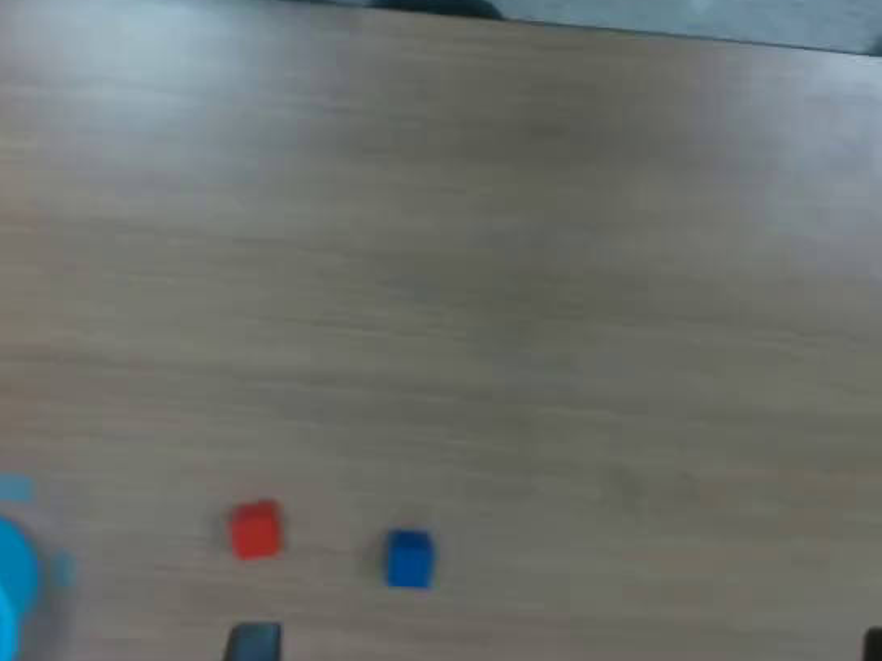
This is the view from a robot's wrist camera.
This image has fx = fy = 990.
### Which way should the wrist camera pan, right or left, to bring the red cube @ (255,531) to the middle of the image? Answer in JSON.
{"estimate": "left"}

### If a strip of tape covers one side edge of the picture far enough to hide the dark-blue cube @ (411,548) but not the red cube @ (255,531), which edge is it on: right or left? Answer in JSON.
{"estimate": "right"}

